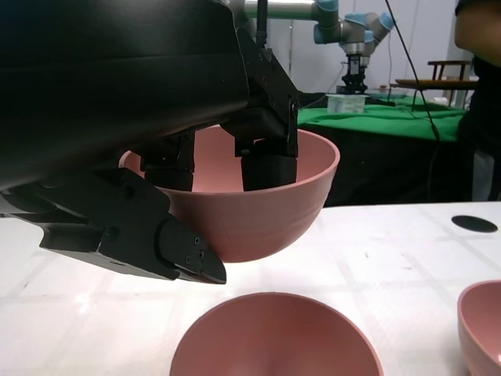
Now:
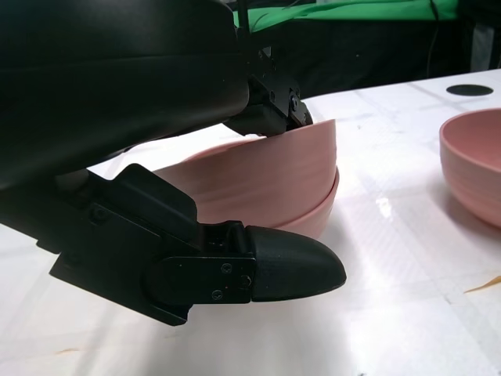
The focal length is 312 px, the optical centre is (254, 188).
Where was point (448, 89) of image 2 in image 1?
[453, 219]
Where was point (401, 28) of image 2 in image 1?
[405, 144]
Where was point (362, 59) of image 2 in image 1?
[368, 166]
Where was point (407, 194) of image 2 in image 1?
[421, 360]
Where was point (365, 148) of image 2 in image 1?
[374, 285]
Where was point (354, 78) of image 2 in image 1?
[359, 183]
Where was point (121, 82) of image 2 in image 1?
on the gripper
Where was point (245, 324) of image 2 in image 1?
out of view
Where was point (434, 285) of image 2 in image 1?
out of view
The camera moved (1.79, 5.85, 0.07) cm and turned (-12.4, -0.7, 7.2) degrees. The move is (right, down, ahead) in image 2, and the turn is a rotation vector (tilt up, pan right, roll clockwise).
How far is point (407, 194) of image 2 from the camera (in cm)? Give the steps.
Same point in image 1: (421, 360)
Lens distortion: small
With the camera's turn undone = (421, 360) rotated by (12.4, 0.7, -7.2) degrees = (427, 261)
Shift in y = 261 - 194 = 67 px
Pixels from centre = 261 - 188 = 73 px
Depth = (focal length × move down - pixels from centre × move ahead) / shift = (312 × 5.85 - 73 × 0.07) / 67 = (1825.2 - 5.11) / 67 = 1820.09 / 67 = 27.2 cm
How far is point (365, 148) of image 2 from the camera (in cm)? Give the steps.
Same point in image 1: (374, 285)
Lens distortion: small
With the camera's turn undone = (374, 285) rotated by (12.4, 0.7, -7.2) degrees = (381, 200)
Shift in y = 200 - 148 = 52 px
Pixels from centre = 200 - 188 = 12 px
Depth = (focal length × move down - pixels from centre × move ahead) / shift = (312 × 5.85 - 12 × 0.07) / 52 = (1825.2 - 0.84) / 52 = 1824.36 / 52 = 35.1 cm
